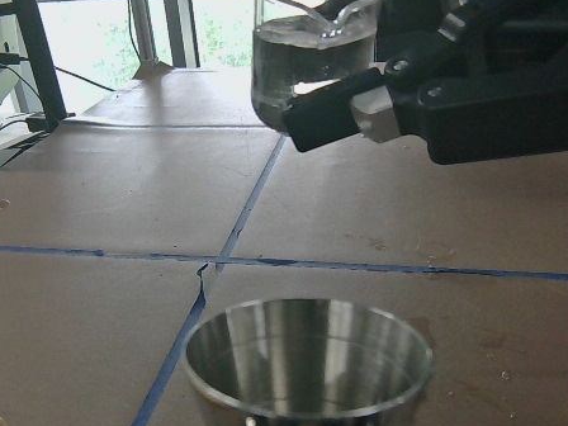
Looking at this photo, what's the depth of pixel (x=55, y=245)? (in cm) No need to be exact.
Roughly 63 cm.

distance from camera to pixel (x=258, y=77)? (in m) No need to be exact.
I'd say 0.21 m.

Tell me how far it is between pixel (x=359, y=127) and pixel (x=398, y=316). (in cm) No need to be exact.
I get 32 cm.

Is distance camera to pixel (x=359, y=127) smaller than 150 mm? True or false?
False

